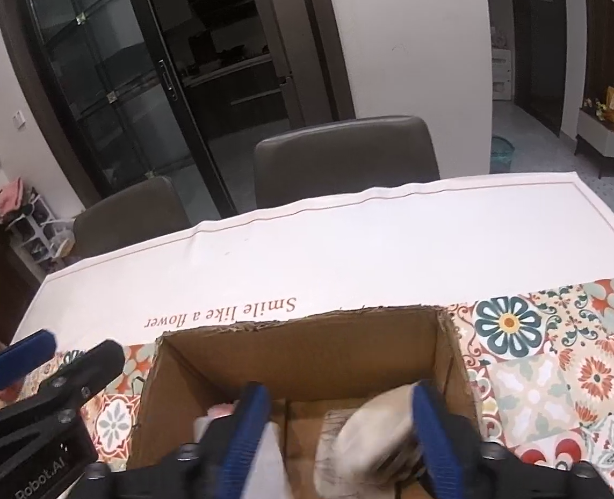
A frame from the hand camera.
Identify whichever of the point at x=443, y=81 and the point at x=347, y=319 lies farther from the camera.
the point at x=443, y=81

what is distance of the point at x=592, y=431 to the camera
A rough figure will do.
21 cm

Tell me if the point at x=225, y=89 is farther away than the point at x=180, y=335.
yes

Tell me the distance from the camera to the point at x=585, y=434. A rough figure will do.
21 cm

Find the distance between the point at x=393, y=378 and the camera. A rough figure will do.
29 cm

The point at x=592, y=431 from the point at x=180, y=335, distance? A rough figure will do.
43 cm

